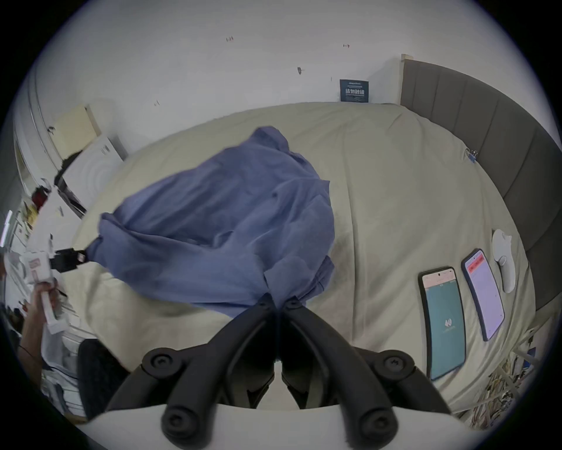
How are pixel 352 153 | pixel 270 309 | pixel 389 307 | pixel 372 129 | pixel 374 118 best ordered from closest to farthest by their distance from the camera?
pixel 270 309 → pixel 389 307 → pixel 352 153 → pixel 372 129 → pixel 374 118

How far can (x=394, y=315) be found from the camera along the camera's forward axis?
159 millimetres

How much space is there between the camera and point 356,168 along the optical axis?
1.020 feet

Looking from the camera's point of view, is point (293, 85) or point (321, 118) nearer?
point (321, 118)

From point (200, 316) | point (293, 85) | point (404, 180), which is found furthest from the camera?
point (293, 85)

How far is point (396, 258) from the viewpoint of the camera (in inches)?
7.83

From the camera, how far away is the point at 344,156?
340 millimetres

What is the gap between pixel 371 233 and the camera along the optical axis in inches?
9.02

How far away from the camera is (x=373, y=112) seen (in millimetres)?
508

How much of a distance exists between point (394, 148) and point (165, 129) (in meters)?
1.39

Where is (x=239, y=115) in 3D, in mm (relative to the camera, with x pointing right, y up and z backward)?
(-213, 570, -723)

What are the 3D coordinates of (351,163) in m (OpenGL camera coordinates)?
(0.152, 0.133, -0.323)

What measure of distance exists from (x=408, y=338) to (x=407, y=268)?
3.87 inches

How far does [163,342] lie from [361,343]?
0.29m

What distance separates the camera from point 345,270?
208mm

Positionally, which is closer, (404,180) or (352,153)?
(404,180)

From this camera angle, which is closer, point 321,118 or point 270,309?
point 270,309

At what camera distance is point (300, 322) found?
0.07 metres

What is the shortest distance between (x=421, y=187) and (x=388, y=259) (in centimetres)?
18.9

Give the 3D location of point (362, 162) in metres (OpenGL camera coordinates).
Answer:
(0.179, 0.139, -0.320)

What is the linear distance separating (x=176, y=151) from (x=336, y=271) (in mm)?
742

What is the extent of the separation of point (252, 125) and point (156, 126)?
38.31 inches

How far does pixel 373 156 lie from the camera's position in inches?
12.89
